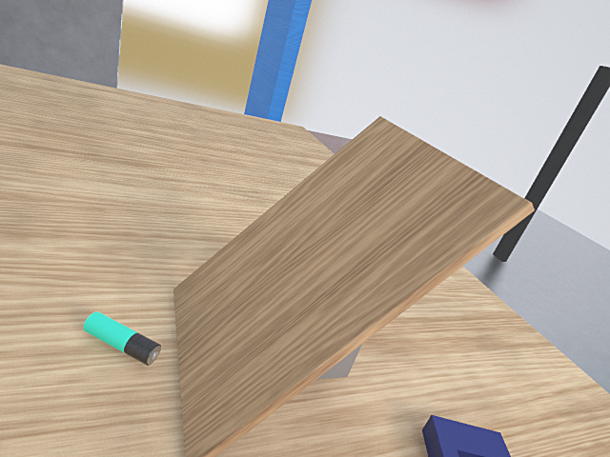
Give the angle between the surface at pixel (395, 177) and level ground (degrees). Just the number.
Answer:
53
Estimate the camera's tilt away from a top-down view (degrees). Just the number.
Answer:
65
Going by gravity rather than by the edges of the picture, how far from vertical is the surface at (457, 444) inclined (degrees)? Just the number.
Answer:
90
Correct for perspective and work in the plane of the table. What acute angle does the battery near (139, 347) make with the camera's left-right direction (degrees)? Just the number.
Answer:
20
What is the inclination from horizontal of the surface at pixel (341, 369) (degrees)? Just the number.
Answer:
90
